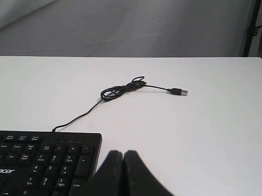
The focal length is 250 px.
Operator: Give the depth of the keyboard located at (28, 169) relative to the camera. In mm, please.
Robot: about 305mm
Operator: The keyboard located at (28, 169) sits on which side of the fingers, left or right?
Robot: left
